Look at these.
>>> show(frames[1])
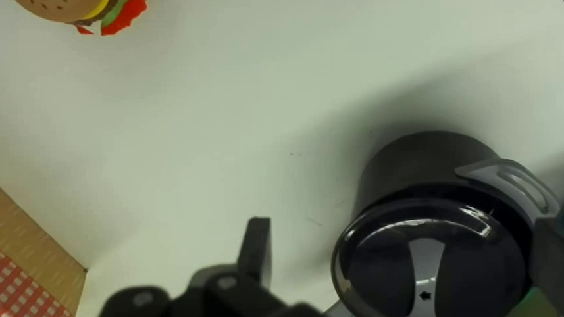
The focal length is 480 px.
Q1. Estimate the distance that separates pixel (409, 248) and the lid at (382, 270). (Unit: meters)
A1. 0.026 metres

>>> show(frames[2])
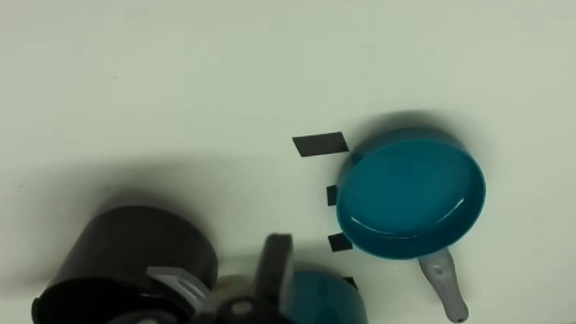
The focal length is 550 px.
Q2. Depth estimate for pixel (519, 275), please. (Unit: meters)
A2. 0.490 metres

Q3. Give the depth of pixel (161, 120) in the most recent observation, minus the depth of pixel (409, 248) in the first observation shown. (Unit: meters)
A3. 0.129 metres

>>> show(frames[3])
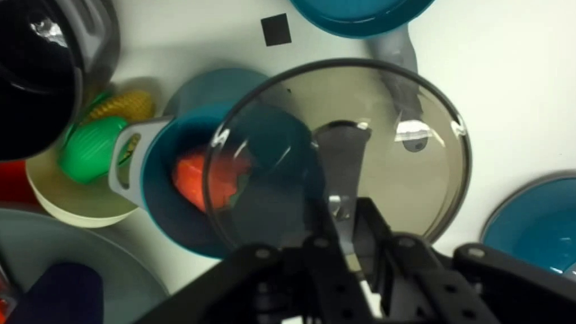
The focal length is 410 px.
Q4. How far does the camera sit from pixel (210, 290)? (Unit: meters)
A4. 0.102 metres

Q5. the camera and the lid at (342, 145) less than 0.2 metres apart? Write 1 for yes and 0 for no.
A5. 1

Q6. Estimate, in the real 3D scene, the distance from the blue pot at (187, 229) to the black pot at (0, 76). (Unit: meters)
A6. 0.161 metres

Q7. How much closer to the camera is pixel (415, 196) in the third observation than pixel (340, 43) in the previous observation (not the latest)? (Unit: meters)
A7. 0.195 metres

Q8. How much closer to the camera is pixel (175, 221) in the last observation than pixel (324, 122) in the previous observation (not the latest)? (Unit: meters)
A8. 0.137 metres

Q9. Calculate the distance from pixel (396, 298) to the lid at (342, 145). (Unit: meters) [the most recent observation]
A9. 0.063 metres

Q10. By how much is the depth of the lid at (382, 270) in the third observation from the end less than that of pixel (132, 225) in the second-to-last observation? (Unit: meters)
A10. 0.115 metres

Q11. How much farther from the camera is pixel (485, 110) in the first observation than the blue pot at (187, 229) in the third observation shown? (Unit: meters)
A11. 0.063 metres

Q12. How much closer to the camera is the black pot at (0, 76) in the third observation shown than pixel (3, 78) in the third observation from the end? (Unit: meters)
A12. 0.106 metres

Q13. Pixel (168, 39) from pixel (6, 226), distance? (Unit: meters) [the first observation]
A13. 0.195 metres

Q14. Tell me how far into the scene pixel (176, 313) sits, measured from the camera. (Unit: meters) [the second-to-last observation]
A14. 0.402 metres

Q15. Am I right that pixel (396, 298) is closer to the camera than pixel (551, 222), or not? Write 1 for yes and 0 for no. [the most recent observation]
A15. 1

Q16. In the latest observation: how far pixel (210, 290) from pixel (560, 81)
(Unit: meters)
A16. 0.347 metres

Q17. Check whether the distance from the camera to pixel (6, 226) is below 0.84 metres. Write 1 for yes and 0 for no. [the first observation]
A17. 1

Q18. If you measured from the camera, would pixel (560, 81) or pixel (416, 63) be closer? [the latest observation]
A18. pixel (416, 63)

